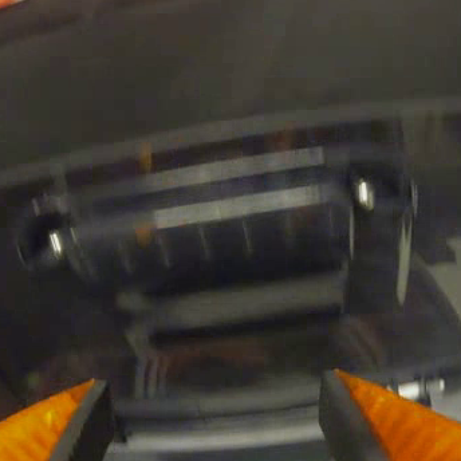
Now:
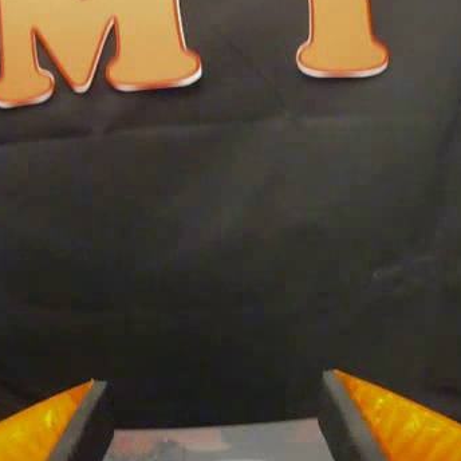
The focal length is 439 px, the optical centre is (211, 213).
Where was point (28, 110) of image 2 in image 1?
[11, 10]
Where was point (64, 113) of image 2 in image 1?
[50, 5]
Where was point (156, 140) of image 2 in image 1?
[152, 18]
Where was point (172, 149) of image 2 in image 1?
[171, 26]
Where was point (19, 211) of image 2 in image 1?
[19, 117]
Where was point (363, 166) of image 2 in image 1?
[388, 30]
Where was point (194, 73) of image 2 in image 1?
out of view
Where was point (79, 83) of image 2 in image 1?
out of view
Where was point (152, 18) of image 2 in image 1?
out of view
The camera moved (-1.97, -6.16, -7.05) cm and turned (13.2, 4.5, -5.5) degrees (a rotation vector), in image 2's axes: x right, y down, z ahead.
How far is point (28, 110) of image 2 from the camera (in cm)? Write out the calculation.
Match in image 1: (11, 10)
Lens distortion: too large to triangulate
Depth by eye ≈ 73.5 cm
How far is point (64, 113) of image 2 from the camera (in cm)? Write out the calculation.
Match in image 1: (50, 5)
Lens distortion: too large to triangulate
Depth by eye ≈ 73.1 cm
